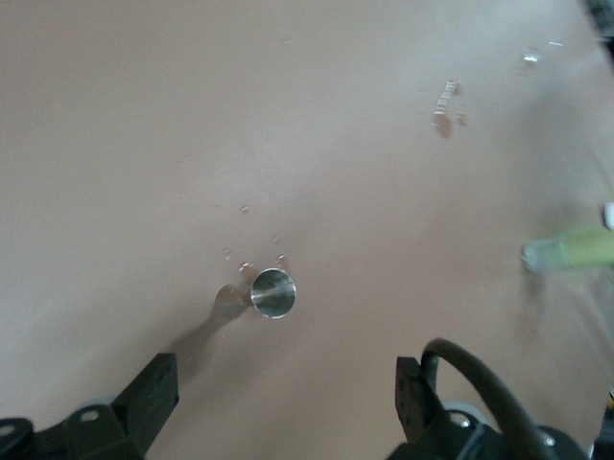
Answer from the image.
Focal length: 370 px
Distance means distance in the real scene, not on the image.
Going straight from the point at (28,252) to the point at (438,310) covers 23 inches.
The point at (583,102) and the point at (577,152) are 10 inches apart.
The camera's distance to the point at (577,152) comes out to 44 inches.
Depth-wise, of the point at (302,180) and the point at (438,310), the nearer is the point at (302,180).
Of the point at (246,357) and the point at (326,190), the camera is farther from the point at (326,190).
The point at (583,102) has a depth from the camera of 48 inches.
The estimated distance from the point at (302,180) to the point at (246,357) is 10 inches.
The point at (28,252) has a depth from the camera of 14 inches.
